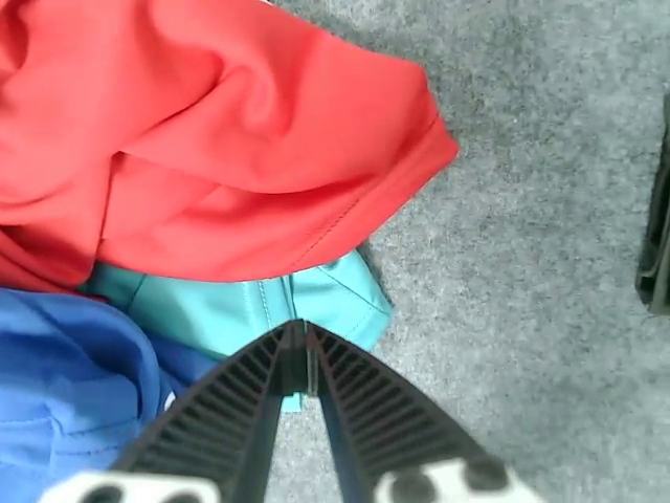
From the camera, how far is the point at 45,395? 13.3 centimeters
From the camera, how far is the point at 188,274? 16.9 centimeters
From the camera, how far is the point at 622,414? 23.1 centimeters
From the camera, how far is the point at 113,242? 16.0 centimeters
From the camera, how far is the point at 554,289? 21.9 centimeters
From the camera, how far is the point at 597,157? 20.6 centimeters
